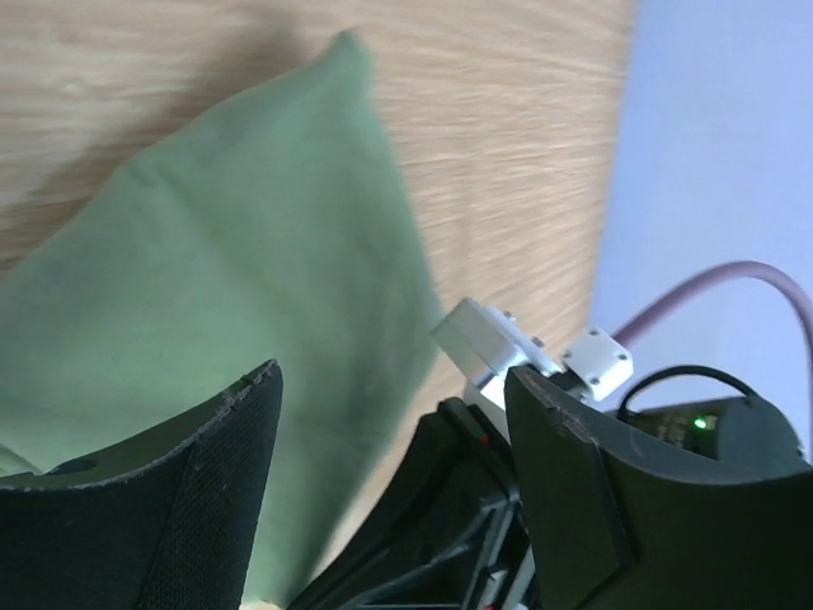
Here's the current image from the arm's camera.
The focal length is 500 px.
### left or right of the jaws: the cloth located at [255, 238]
Left, I think.

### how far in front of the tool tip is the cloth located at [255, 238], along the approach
Around 3.2 in forward.

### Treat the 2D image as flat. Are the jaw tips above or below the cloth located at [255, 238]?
In the 2D image, the jaw tips are below the cloth located at [255, 238].

